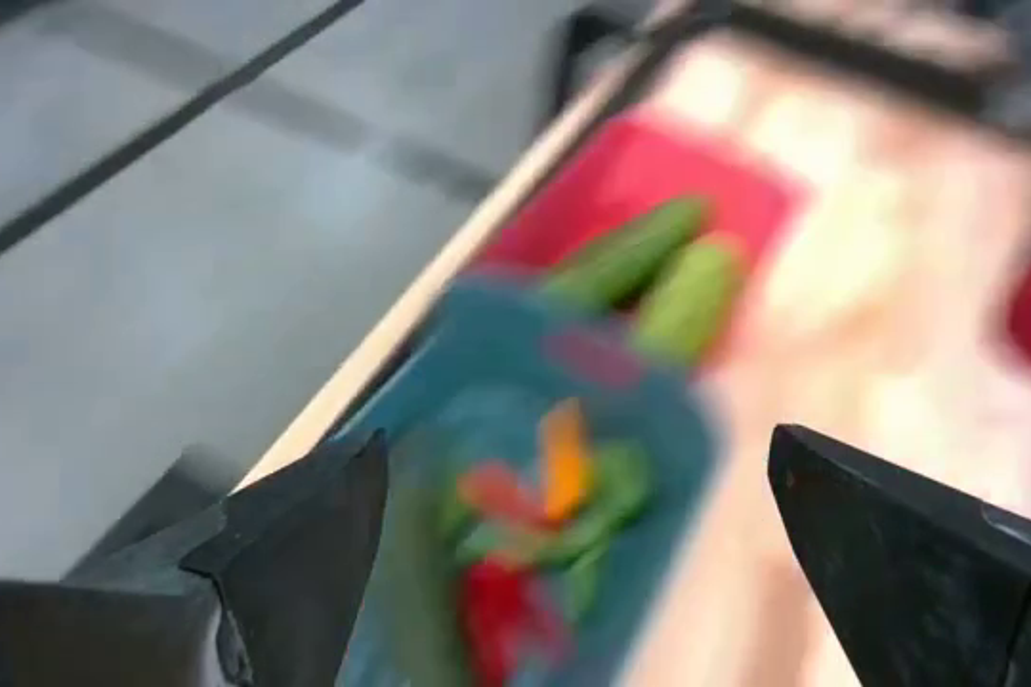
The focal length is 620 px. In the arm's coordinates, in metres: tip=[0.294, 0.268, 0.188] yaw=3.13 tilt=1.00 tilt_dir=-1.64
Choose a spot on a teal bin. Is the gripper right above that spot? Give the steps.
Teal bin: at (510, 355)
Spot straight below the gripper: (515, 660)
Error right in the image ~ -0.006 m
Error up in the image ~ 0.137 m
Image right, in the arm's axes = (cos(yaw), sin(yaw)) = (cos(3.13), sin(3.13)) = (-1.000, 0.012)
Image up, in the arm's axes = (-sin(yaw), cos(yaw)) = (-0.012, -1.000)
Move = error right * image right + error up * image up = -0.006 * (-1.000, 0.012) + 0.137 * (-0.012, -1.000) = (0.004, -0.137) m
New position = tip + move = (0.294, 0.268) + (0.004, -0.137) = (0.298, 0.131) m
Length of the move = sqrt(0.004**2 + (-0.137)**2) = 0.137 m
Lined up (within 0.02 m)? 0.137 >= 0.02, so no
